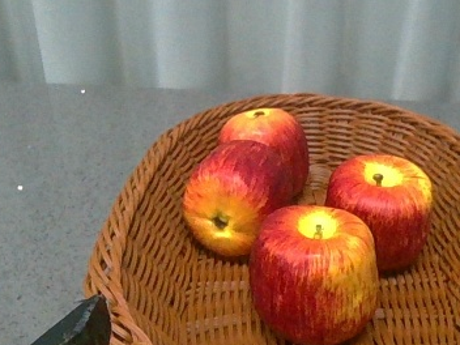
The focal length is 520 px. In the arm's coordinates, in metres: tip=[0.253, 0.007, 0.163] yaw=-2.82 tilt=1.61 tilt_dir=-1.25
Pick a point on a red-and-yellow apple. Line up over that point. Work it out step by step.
Red-and-yellow apple: pixel (239, 183)
Spot straight below the gripper: below the picture
Error right in the picture ≈ -0.025 m
Error up in the picture ≈ 0.196 m
Picture right, in the arm's axes = (cos(yaw), sin(yaw)) = (cos(-2.82), sin(-2.82)) = (-0.949, -0.316)
Picture up, in the arm's axes = (-sin(yaw), cos(yaw)) = (0.316, -0.949)
Move = error right * picture right + error up * picture up = -0.025 * (-0.949, -0.316) + 0.196 * (0.316, -0.949) = (0.086, -0.178) m
New position = tip + move = (0.253, 0.007) + (0.086, -0.178) = (0.339, -0.171) m
Length of the move = sqrt(0.086^2 + (-0.178)^2) = 0.198 m
Lined up already (within 0.02 m)? 0.198 >= 0.02, so no
